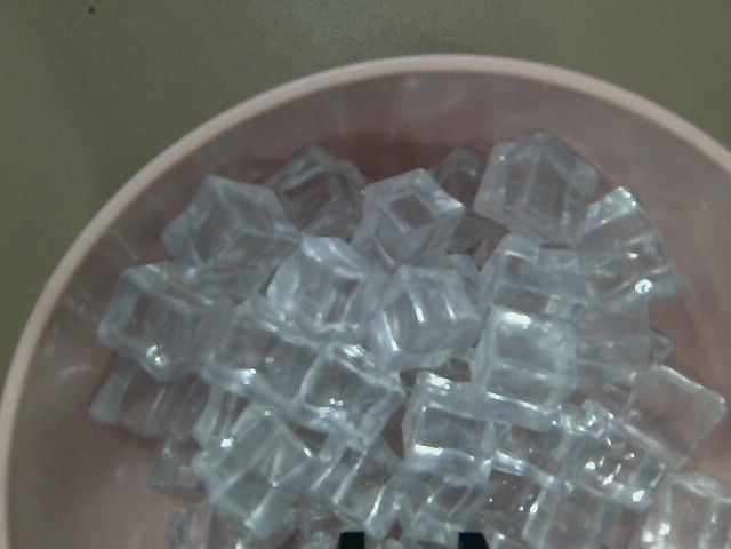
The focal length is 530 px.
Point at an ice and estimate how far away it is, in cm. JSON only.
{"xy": [549, 185], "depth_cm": 14.5}
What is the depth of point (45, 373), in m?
0.14
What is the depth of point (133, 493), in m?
0.15
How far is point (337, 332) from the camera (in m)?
0.14
